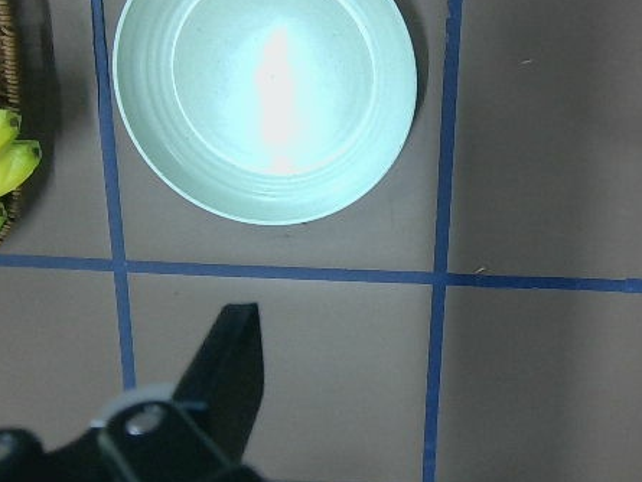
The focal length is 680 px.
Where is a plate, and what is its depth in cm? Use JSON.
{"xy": [266, 62], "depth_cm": 45.1}
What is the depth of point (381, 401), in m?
0.529
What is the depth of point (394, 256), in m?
0.494
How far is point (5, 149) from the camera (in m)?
0.397
